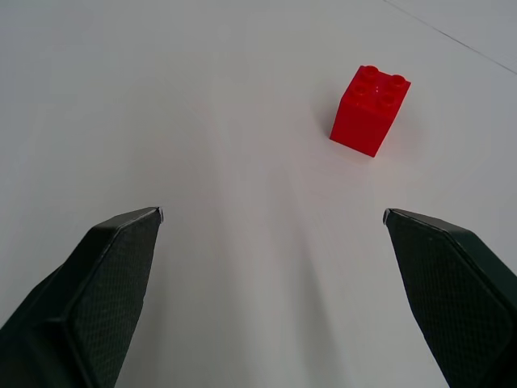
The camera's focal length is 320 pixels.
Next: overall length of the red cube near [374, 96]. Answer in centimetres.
4.5 cm
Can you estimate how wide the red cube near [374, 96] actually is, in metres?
0.030 m
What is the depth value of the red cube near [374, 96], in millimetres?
175 mm
